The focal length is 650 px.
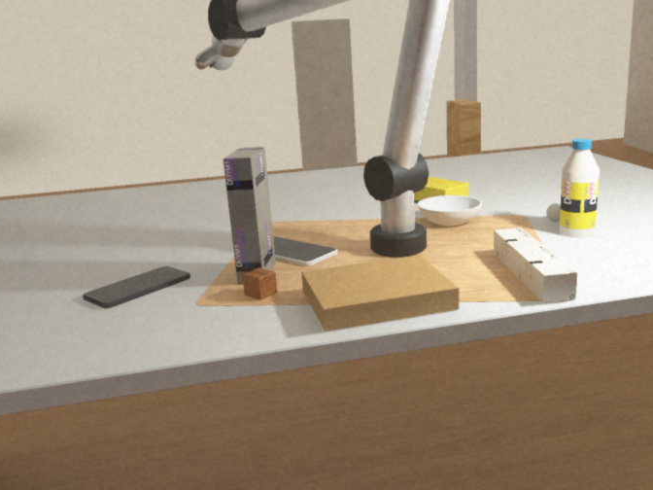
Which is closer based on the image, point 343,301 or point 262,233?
point 343,301

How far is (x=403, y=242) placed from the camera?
1.021 meters

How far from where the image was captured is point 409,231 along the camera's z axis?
3.413 feet

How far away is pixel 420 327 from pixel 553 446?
1103mm

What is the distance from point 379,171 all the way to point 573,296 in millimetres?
348

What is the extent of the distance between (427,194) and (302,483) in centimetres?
80.2

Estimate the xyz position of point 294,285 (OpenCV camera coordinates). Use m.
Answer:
(-0.045, 0.058, 0.947)

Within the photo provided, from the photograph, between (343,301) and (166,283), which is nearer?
(343,301)

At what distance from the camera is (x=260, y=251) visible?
3.109 ft

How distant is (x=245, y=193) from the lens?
920mm

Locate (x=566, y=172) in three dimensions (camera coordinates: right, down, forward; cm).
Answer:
(39.2, -11.9, 105.0)

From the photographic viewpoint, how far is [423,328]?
0.784m

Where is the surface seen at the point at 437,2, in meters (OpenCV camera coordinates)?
(0.150, -0.327, 0.875)

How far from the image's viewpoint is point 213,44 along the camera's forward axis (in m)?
1.258

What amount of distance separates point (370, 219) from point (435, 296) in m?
0.462

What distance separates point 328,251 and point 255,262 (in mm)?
153

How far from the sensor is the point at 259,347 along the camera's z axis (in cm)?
76.5

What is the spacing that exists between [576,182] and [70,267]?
84.0 cm

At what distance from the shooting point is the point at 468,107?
2.741m

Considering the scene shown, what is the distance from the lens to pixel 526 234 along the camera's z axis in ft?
3.198
